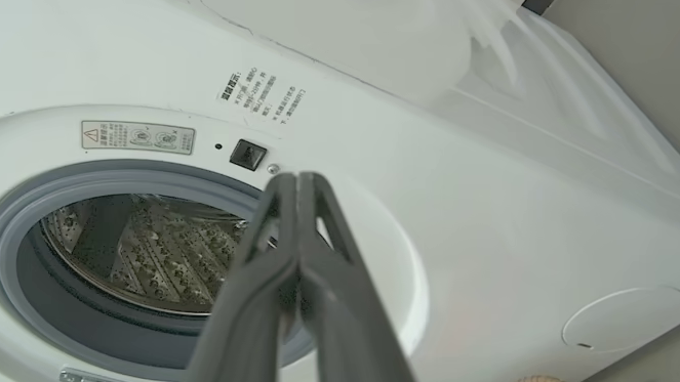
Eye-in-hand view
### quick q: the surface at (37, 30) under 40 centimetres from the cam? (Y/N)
Y.

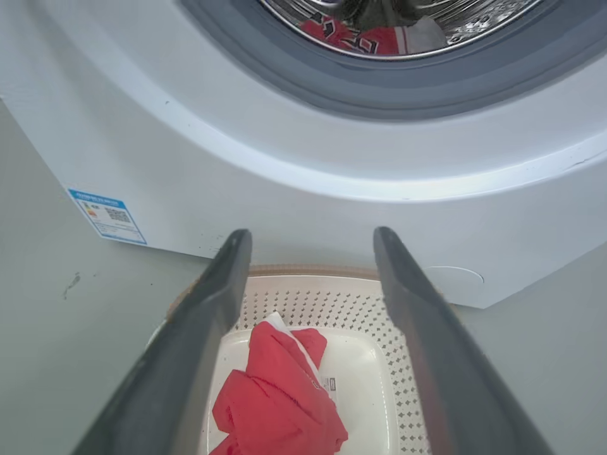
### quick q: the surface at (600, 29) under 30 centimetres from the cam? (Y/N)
Y.

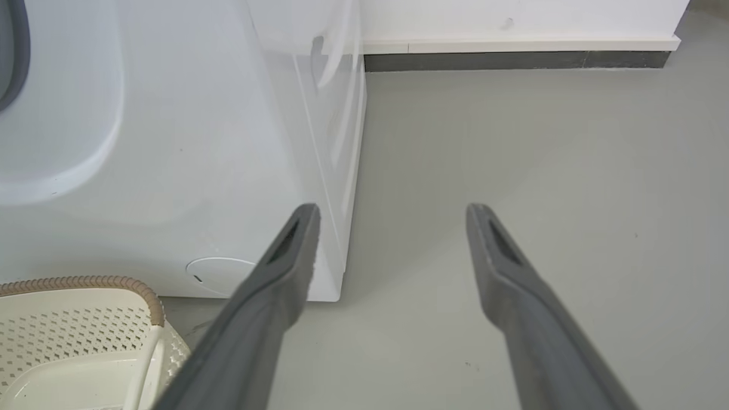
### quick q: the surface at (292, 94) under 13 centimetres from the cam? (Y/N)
N.

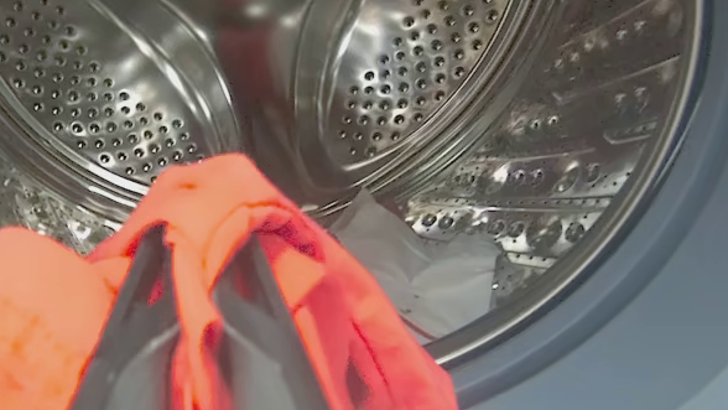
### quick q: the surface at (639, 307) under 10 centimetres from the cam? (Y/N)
N.

